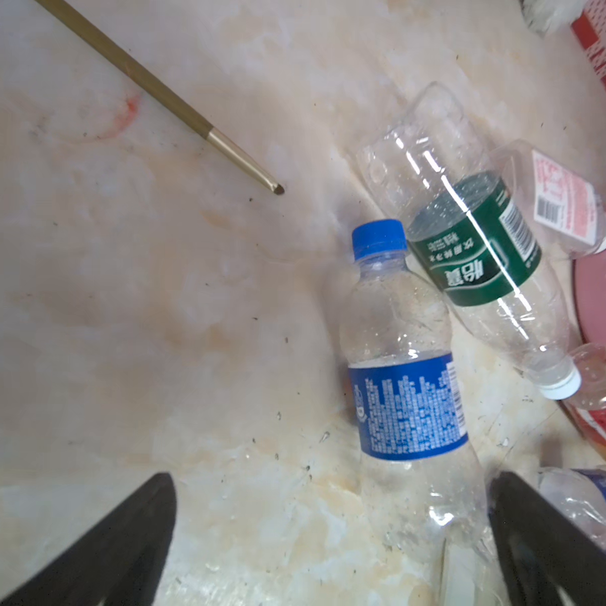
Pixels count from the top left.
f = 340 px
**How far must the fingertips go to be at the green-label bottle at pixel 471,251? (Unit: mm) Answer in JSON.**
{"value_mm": 152}

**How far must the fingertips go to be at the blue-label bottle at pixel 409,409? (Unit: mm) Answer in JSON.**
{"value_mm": 73}

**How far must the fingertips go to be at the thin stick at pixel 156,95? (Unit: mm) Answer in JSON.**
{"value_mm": 177}

